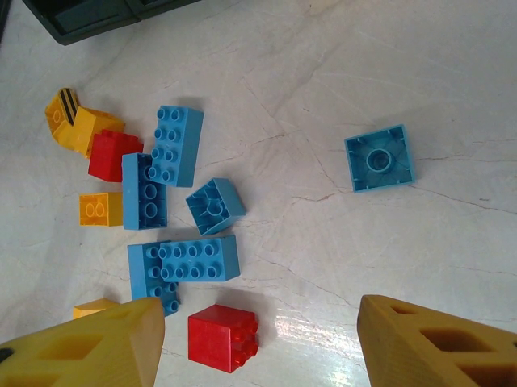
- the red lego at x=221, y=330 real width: 48 millimeters
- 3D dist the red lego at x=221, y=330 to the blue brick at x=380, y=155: 152 millimeters
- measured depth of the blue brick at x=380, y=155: 176 millimeters
